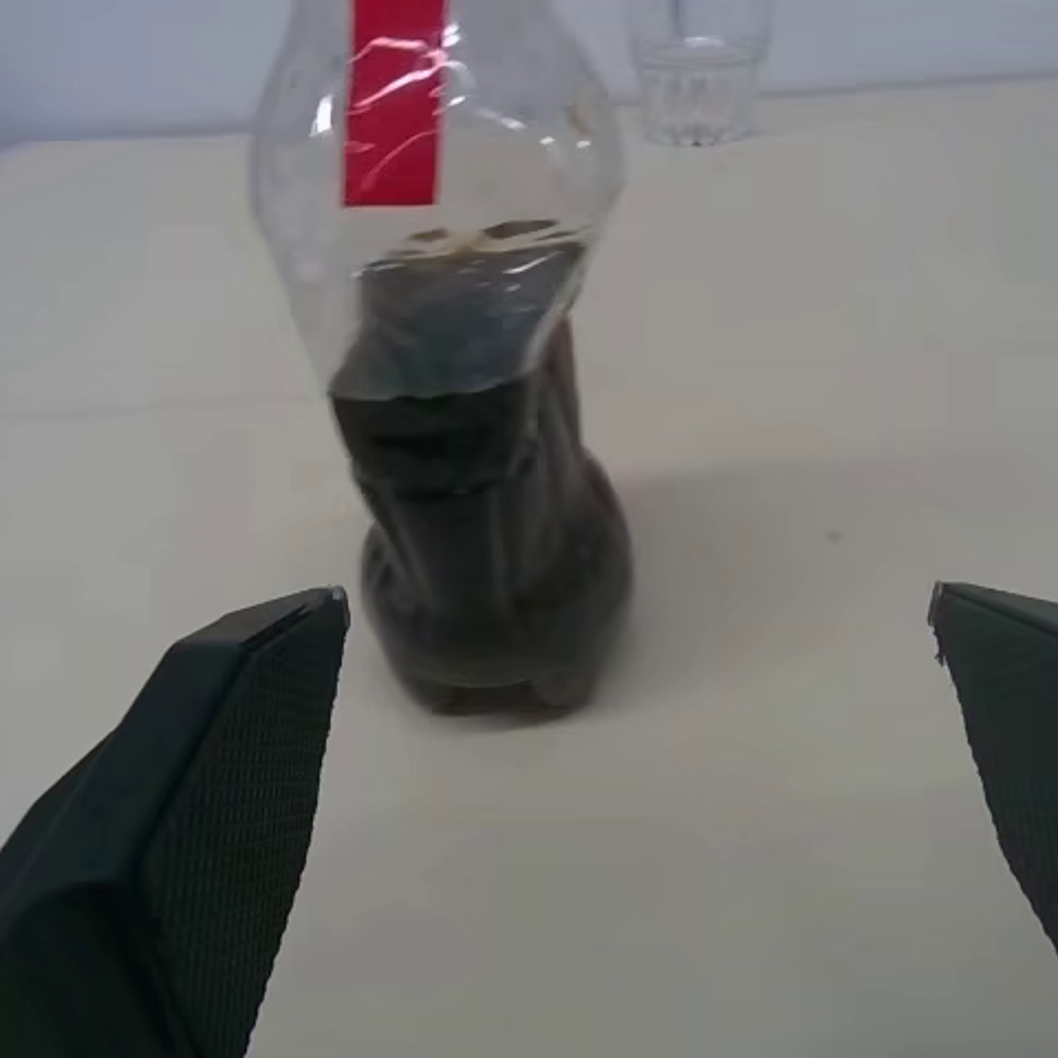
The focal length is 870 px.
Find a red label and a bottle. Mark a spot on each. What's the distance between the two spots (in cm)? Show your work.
Red label: at (400, 60), depth ≈ 12.2 cm
Bottle: at (437, 175), depth ≈ 12.6 cm
Gap across the image ≈ 1.5 cm
Depth gap = 12.6 - 12.2 = 0.4 cm
Straight-line distance = √(gap across the image² + depth gap²) = √(1.5² + 0.4²) = 1.6 cm
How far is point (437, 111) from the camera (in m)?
0.124
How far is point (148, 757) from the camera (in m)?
0.064
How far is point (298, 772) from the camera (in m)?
0.083
